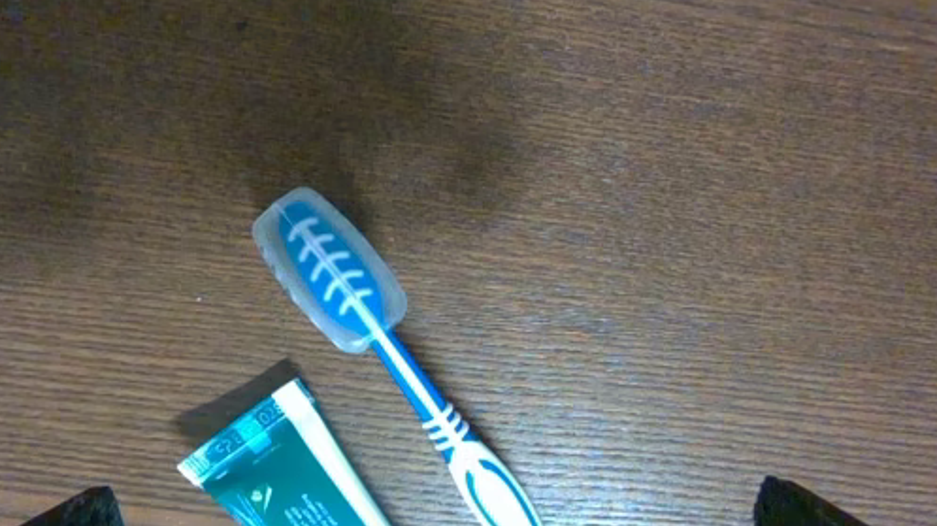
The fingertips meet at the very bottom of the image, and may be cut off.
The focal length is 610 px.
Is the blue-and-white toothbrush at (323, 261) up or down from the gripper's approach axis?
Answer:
Up
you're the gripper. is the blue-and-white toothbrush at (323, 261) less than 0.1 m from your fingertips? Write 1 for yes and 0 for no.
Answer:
1
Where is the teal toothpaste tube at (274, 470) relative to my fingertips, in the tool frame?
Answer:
Left: 0.034 m, then down: 0.027 m, then forward: 0.043 m
